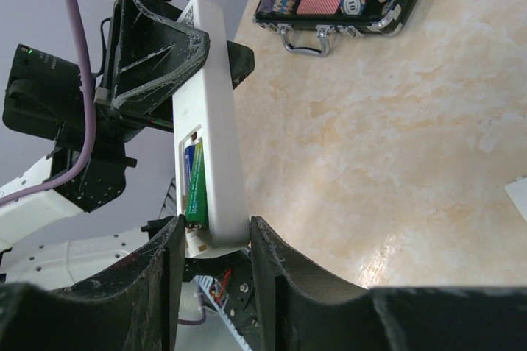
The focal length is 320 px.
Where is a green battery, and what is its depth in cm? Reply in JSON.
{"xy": [197, 218], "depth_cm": 14.4}
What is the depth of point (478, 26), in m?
0.314
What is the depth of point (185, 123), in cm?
17.2
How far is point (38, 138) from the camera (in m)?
0.637
